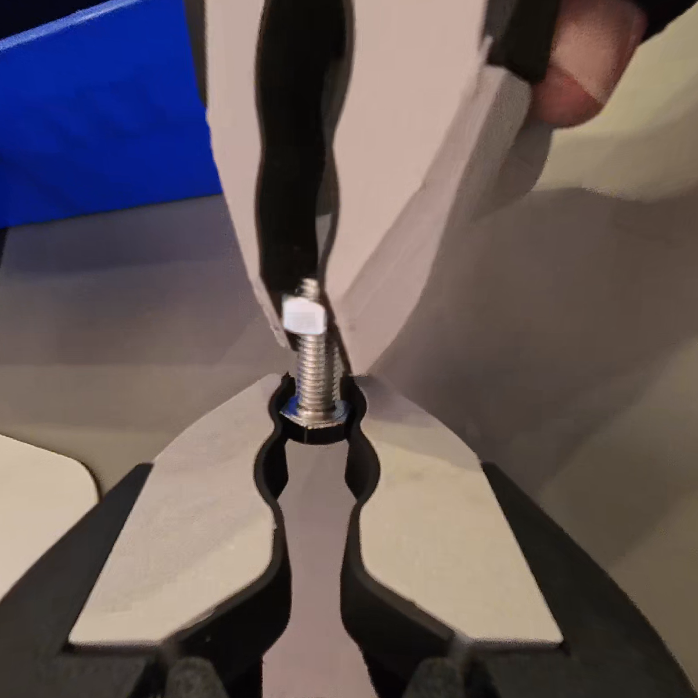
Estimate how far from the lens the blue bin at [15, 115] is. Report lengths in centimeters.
It's about 19.7 centimeters away.
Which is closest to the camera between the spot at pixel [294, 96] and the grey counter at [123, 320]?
Should be the spot at pixel [294, 96].
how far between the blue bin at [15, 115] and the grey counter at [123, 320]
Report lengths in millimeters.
About 95 millimeters apart.
